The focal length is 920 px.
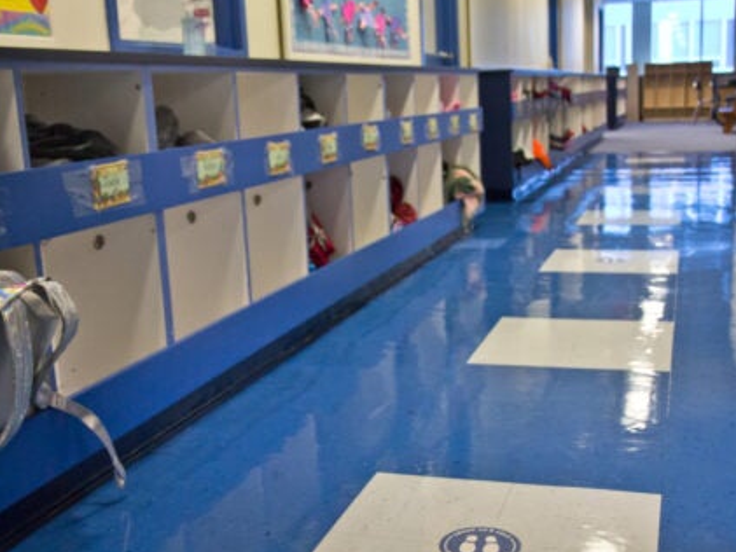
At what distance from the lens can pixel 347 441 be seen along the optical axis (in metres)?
2.56

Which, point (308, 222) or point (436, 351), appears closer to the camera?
point (436, 351)

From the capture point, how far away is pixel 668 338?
342 cm

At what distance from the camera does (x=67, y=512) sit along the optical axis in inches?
87.1

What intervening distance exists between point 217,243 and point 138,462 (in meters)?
0.97

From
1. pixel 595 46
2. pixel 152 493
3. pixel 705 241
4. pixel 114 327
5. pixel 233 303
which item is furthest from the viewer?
pixel 595 46

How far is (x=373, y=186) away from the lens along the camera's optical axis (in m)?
4.73

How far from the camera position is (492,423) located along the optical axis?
2.62m

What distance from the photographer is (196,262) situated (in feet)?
10.6

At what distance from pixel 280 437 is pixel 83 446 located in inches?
22.5

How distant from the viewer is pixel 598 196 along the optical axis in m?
7.93

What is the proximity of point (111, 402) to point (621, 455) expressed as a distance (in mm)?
1330

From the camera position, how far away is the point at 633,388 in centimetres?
286

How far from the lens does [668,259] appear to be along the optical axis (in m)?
4.94

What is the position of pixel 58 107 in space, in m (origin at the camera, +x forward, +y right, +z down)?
(2.80, -0.92, -0.50)

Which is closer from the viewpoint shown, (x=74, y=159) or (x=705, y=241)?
(x=74, y=159)

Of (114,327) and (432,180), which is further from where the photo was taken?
(432,180)

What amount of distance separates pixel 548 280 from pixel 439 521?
8.80ft

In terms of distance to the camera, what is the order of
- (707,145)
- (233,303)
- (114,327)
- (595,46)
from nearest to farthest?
1. (114,327)
2. (233,303)
3. (707,145)
4. (595,46)

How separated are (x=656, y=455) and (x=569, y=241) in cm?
343

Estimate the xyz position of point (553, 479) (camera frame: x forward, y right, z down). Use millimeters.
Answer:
(2213, 450, 494)

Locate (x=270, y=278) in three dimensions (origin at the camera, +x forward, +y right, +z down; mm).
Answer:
(3721, -392, 11)

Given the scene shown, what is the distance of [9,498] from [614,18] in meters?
26.6
